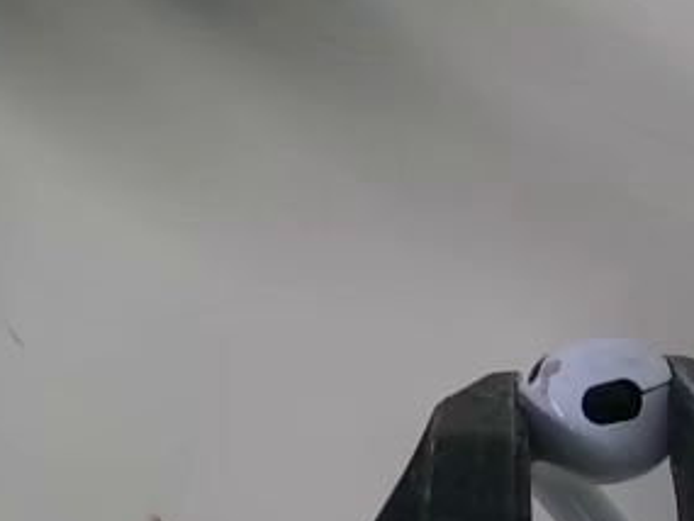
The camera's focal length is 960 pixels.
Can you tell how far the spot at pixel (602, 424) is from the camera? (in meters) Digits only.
0.09
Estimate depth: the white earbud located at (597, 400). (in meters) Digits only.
0.09
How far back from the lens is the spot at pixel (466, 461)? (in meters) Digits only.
0.08
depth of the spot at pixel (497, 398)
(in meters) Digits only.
0.09
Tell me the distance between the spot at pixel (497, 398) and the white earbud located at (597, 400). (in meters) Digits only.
0.01
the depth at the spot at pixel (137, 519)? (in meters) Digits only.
0.18
